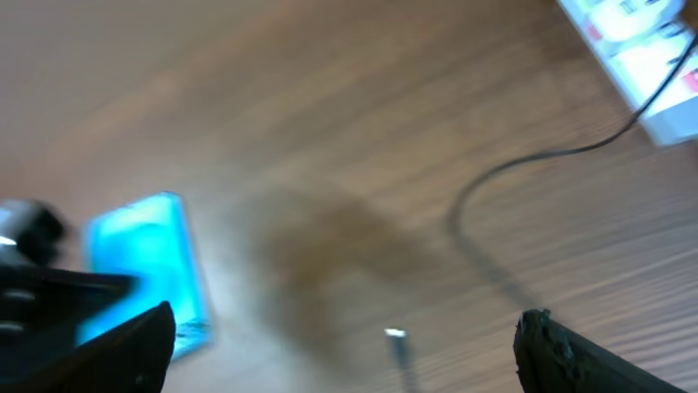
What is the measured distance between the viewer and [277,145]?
473mm

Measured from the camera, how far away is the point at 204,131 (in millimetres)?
514

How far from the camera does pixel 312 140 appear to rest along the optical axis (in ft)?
1.507

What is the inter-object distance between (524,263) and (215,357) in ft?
1.224

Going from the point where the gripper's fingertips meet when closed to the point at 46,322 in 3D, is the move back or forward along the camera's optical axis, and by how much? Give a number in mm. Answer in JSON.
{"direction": "forward", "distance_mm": 106}

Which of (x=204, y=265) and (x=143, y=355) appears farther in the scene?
(x=204, y=265)

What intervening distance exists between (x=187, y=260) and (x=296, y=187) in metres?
0.227

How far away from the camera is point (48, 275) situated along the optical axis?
21.8 centimetres

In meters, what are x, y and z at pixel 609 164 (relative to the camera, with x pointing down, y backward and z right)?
(-0.031, -0.355, 0.267)

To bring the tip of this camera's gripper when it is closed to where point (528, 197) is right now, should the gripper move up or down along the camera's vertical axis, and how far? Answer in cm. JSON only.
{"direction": "up", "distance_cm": 3.3}

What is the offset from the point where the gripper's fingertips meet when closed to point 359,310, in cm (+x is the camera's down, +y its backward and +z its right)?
(9.4, -30.1, 1.6)

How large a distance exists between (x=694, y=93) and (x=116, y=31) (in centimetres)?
80.5

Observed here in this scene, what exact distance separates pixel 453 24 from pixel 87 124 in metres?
0.594

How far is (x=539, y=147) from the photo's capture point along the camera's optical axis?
378 mm

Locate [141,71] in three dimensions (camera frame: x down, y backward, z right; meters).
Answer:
(-0.203, -0.577, -0.336)

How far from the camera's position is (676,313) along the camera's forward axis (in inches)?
12.39

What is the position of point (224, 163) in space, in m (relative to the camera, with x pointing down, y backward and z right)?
(-0.045, -0.492, -0.169)

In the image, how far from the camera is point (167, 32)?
0.577m

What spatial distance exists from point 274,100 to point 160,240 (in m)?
0.296

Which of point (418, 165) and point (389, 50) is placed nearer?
point (418, 165)

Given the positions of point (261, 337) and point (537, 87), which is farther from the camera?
point (261, 337)

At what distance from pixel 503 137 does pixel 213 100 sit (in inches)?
15.73

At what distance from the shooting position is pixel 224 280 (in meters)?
0.453

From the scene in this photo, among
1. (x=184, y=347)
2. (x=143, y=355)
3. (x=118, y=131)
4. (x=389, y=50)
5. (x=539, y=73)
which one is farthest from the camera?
(x=118, y=131)

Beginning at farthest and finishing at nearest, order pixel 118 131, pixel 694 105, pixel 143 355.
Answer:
pixel 118 131 > pixel 694 105 > pixel 143 355

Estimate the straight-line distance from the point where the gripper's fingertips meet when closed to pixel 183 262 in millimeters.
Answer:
175

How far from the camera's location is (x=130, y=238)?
0.249 meters
